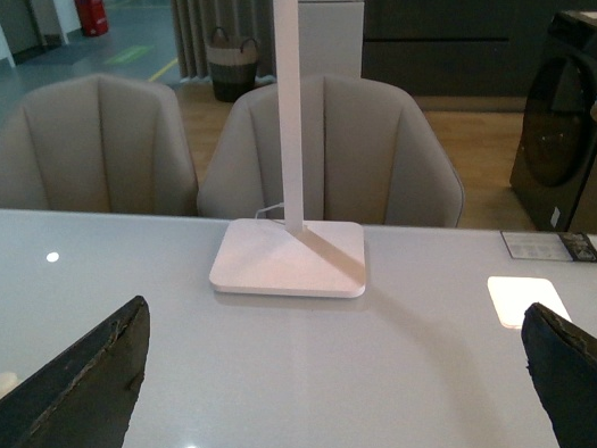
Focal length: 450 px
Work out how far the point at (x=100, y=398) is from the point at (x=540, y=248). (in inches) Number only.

30.1

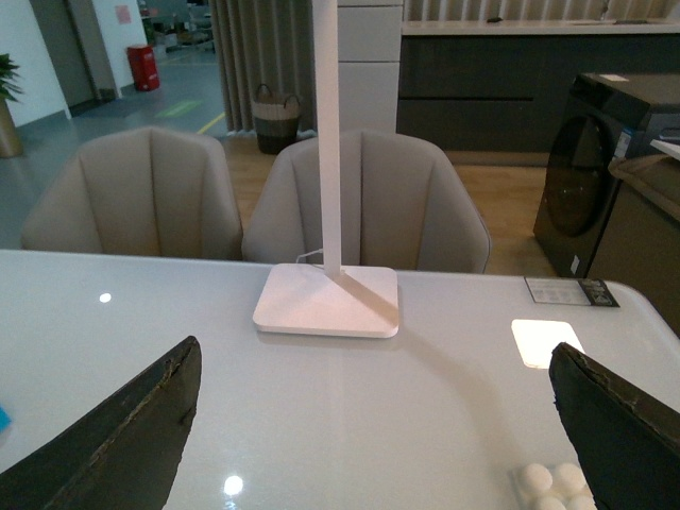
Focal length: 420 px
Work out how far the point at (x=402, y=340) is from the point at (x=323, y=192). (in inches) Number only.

9.9

